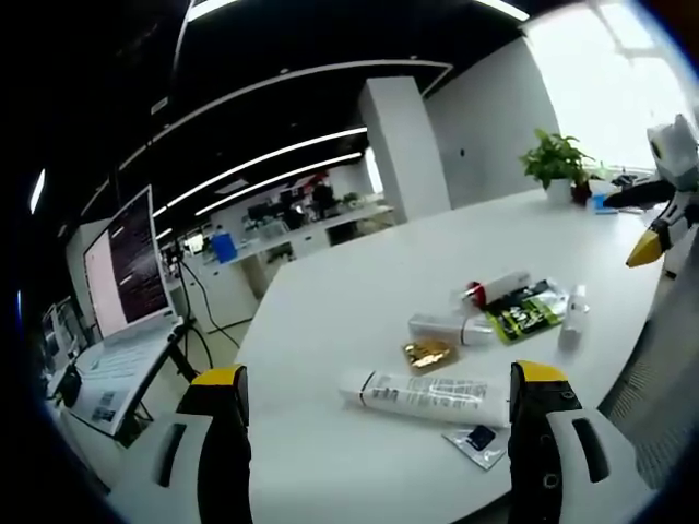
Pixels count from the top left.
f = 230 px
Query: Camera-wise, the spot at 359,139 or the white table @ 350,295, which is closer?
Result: white table @ 350,295
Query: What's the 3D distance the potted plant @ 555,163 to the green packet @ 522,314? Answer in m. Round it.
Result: 0.87
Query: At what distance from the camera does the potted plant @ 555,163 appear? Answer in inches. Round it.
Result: 27
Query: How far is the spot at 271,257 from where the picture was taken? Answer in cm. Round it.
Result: 363
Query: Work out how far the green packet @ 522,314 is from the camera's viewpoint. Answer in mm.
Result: 282
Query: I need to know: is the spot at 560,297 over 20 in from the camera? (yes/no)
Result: No.
